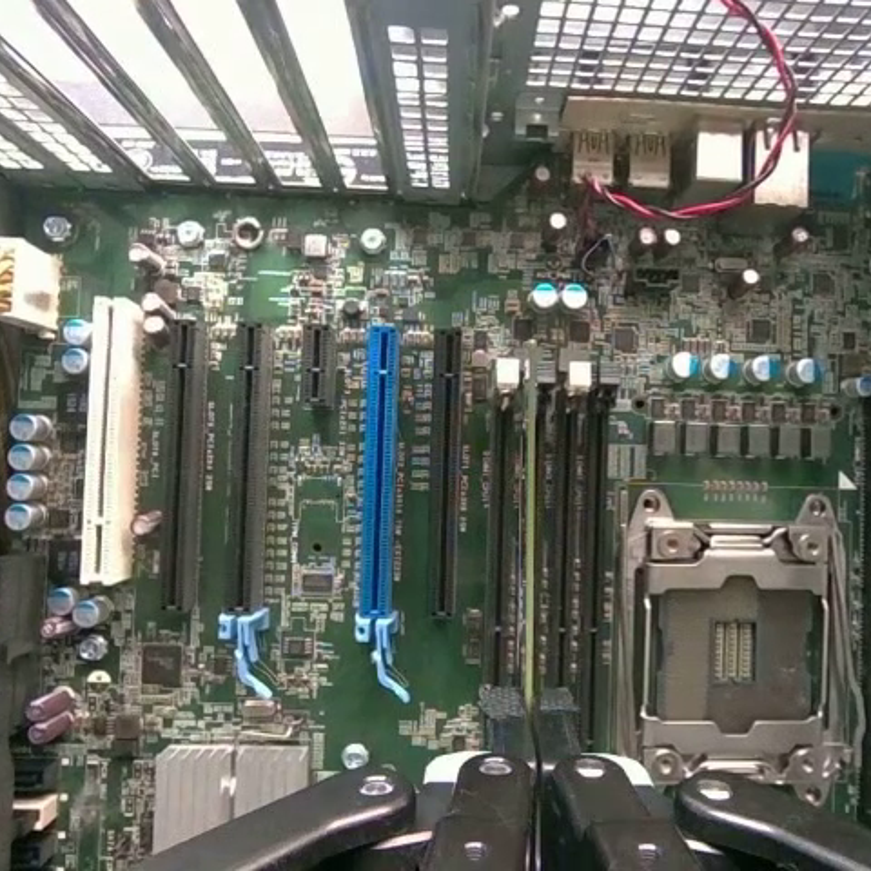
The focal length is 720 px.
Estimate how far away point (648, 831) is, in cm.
8.0
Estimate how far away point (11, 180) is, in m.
0.22
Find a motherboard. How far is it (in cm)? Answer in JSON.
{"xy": [387, 467], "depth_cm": 22.2}
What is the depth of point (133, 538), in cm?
22.3
